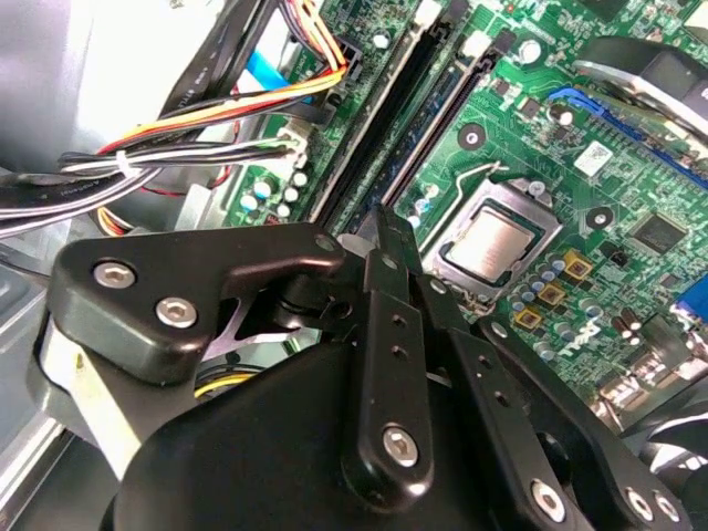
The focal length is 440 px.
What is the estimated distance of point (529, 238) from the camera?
0.680 feet

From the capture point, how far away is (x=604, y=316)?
236 mm

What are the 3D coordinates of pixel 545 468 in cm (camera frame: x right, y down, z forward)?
(3.3, 3.5, 7.4)

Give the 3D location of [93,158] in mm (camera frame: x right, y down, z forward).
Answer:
(-86, -34, 145)

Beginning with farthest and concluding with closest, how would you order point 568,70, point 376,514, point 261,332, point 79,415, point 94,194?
point 568,70 → point 94,194 → point 261,332 → point 79,415 → point 376,514

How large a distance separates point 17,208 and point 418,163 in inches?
5.87

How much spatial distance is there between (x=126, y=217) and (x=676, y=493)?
0.956 feet

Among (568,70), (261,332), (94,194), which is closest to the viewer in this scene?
(261,332)

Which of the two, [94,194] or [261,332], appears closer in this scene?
[261,332]

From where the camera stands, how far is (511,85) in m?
0.18

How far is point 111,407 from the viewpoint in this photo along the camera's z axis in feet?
0.22

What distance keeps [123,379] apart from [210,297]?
20 millimetres

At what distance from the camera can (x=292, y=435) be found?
67 millimetres

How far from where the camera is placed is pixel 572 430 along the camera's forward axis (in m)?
0.10

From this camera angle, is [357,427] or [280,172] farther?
[280,172]

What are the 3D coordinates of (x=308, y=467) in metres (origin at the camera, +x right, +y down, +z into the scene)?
(-0.006, 0.030, 0.063)

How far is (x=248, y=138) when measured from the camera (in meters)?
0.20

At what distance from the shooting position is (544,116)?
18.4 centimetres

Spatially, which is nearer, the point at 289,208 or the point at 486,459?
the point at 486,459

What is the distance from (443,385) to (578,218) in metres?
0.15

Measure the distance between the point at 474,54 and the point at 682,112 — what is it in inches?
2.71

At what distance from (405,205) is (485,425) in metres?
0.14

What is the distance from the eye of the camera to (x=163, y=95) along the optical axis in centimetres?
20.3
